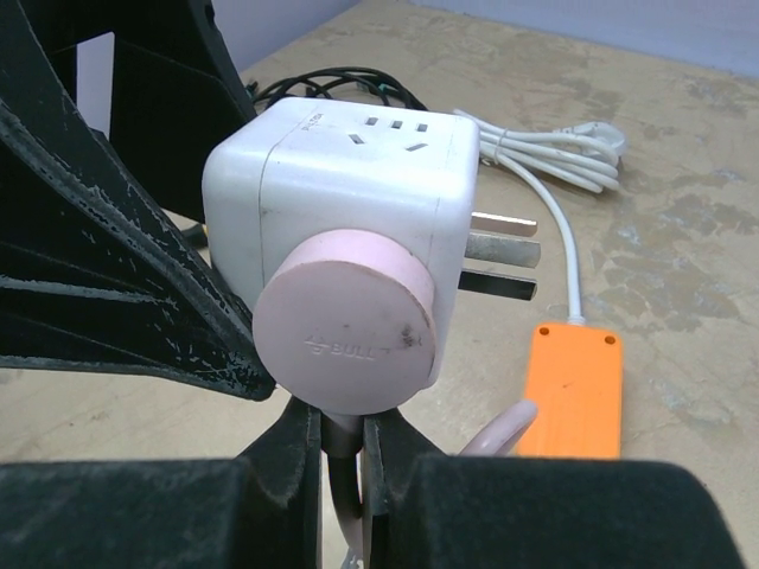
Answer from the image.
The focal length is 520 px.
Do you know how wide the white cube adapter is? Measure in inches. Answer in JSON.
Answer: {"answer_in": 2.1}
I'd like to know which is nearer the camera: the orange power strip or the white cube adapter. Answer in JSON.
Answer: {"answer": "white cube adapter"}
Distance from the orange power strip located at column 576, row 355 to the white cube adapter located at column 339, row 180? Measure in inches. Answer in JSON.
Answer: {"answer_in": 9.5}
